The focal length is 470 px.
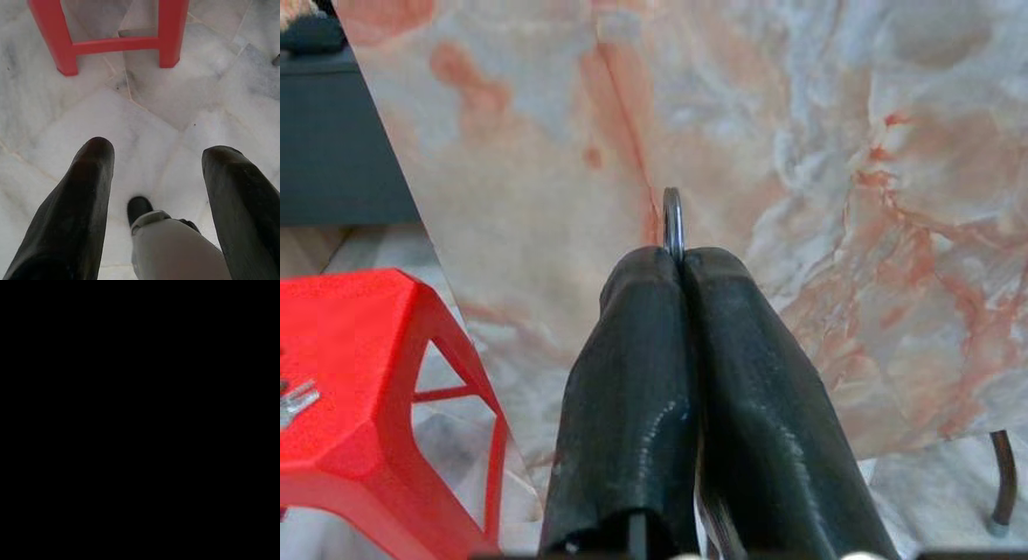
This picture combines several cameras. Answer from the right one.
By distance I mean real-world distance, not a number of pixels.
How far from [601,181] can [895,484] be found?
2.656ft

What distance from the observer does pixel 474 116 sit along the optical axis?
0.24 meters

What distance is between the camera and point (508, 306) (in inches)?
12.76

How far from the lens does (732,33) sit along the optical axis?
0.807 ft

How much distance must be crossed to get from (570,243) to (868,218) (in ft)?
0.70

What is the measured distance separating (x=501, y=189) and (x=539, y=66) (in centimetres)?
7.3

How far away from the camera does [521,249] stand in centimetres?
29.9

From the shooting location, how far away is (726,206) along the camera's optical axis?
30.9 cm

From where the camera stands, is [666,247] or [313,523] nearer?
[666,247]

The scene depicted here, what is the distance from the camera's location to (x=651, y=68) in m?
0.25

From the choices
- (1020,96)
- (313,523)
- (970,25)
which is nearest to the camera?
(970,25)

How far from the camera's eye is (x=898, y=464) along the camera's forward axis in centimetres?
83.7

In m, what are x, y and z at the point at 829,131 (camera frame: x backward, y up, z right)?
(-0.292, 0.091, 0.110)

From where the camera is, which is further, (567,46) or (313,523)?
(313,523)

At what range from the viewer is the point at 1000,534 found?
0.75 m

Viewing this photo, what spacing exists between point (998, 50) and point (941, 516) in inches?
30.08

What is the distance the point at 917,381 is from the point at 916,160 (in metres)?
0.27

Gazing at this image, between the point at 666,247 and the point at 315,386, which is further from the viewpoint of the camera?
the point at 315,386

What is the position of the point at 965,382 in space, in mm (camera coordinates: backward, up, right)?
(-517, -117, 345)

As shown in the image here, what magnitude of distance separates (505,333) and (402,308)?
0.28m

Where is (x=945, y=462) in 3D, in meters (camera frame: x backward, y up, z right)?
(-0.836, -0.331, 0.521)

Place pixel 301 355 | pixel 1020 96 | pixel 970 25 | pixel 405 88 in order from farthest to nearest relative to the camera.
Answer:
pixel 301 355
pixel 1020 96
pixel 970 25
pixel 405 88

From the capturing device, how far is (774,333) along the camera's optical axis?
0.07m
